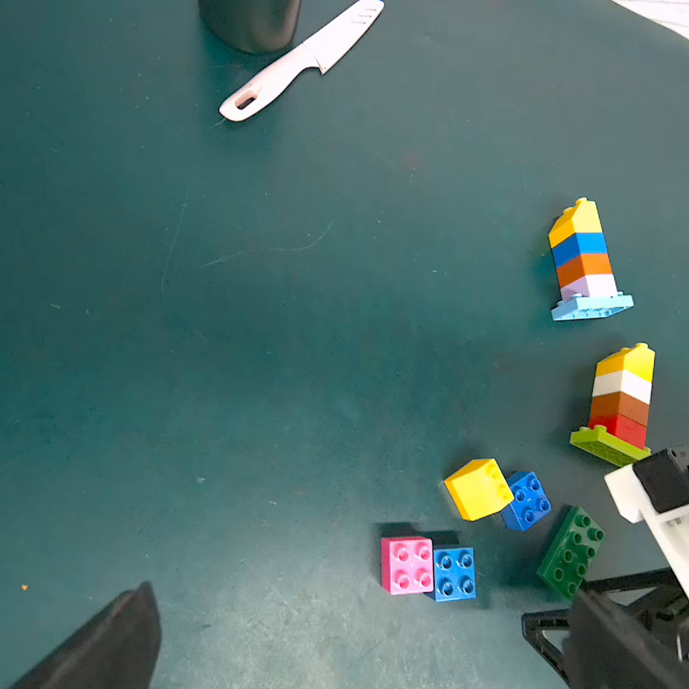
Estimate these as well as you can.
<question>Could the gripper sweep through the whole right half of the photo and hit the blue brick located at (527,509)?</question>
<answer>Yes.</answer>
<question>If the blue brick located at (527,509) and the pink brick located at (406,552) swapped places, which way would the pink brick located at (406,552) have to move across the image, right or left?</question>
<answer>Right.</answer>
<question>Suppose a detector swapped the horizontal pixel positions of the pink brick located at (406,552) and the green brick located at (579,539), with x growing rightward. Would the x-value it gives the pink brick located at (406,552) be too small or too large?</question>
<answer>Too large.</answer>
